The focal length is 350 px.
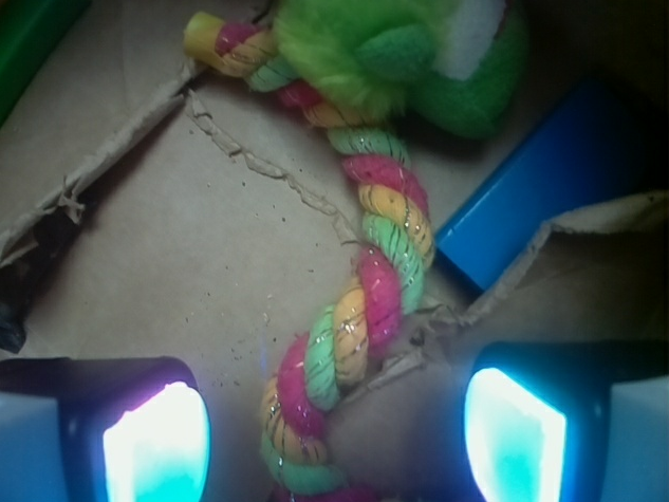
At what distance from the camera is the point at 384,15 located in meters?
0.066

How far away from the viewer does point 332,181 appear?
106mm

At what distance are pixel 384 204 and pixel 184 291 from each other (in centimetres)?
6.5

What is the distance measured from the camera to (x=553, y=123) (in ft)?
0.298

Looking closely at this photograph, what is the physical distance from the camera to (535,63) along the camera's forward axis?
0.334 ft

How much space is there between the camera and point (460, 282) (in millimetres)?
101

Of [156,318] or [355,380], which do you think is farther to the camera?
[156,318]

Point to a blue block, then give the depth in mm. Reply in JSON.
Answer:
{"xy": [535, 200], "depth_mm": 90}

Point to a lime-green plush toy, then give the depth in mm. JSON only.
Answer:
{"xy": [387, 52], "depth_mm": 68}

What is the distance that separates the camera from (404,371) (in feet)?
0.323

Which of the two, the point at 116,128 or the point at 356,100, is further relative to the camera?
the point at 116,128

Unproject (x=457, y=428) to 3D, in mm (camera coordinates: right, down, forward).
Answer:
(35, 50, 97)

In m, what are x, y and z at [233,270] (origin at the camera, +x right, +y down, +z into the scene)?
(-0.031, 0.006, 0.105)

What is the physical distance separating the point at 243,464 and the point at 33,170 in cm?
11.5

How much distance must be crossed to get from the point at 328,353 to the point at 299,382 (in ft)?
0.035

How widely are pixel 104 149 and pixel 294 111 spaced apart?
2.24 inches

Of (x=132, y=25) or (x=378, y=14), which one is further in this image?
(x=132, y=25)

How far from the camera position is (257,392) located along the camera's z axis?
102 mm

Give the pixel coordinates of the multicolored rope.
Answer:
[360, 299]

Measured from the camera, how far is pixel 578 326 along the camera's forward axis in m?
0.091
